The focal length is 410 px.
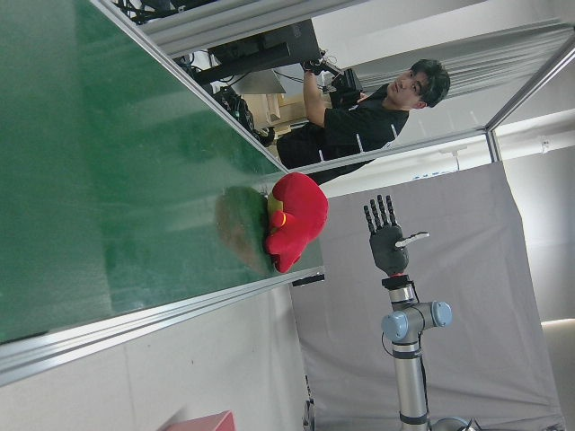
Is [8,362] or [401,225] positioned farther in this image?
[401,225]

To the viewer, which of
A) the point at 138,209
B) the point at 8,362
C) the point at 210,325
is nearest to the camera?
the point at 8,362

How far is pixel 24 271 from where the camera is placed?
0.216 m

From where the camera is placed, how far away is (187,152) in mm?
467

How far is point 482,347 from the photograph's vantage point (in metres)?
1.577

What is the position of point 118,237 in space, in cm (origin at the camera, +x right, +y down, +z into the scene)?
(-12.4, 1.6, 30.3)

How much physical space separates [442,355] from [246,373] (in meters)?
0.902

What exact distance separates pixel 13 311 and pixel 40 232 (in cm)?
4.7

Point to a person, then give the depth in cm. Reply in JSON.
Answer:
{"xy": [369, 121], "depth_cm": 187.4}

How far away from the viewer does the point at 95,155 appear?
296 millimetres

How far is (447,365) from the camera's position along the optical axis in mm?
1604

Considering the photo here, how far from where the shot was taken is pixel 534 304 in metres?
1.547

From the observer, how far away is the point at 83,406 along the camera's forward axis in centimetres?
51.0

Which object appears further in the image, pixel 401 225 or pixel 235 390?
pixel 401 225

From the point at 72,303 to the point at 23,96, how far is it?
125 mm

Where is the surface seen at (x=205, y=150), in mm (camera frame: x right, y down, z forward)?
(-105, -82, 525)

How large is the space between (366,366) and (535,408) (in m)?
0.627

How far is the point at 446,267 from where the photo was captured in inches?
64.13
